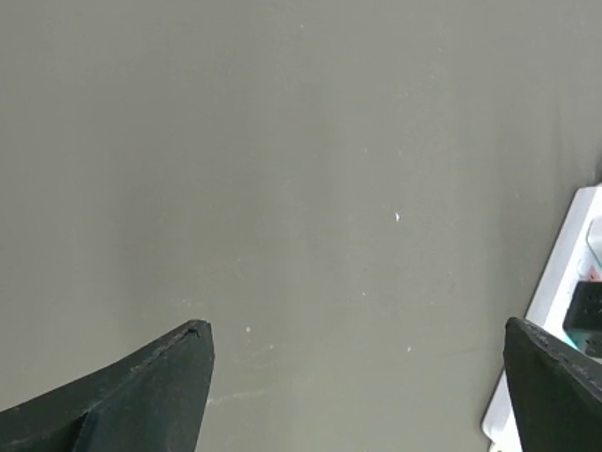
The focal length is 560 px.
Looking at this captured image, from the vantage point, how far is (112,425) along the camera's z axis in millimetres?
92

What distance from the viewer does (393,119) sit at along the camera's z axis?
0.443 m

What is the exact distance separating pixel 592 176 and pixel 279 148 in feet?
1.416

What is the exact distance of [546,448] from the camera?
107 millimetres

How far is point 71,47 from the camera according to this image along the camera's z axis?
0.309m

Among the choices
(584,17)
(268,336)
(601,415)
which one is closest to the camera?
(601,415)

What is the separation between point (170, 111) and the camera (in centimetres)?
33.7

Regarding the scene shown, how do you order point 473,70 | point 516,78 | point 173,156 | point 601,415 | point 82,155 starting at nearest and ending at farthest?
point 601,415 → point 82,155 → point 173,156 → point 473,70 → point 516,78

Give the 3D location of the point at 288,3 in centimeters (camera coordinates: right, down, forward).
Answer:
(-0.8, -15.2, 39.1)

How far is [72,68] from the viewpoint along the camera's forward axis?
1.014 feet

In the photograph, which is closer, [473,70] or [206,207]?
[206,207]

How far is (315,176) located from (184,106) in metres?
0.101

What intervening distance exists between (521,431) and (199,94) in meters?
0.283

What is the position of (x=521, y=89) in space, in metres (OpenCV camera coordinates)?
(0.224, -0.138, 0.550)

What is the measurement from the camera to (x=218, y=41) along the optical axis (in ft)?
1.177

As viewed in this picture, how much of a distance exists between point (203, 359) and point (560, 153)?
55.3cm

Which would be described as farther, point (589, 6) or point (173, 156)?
point (589, 6)

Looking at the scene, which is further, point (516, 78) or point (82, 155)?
point (516, 78)

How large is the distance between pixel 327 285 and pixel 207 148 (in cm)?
12.6

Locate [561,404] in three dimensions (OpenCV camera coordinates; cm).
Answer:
(4.9, 3.3, 9.8)

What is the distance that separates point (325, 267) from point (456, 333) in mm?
155

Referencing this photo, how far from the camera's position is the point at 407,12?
1.507 feet

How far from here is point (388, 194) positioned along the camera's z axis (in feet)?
1.424
